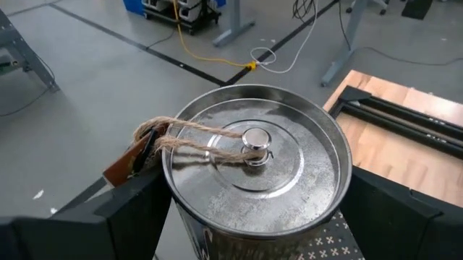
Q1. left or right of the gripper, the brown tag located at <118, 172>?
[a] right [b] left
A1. b

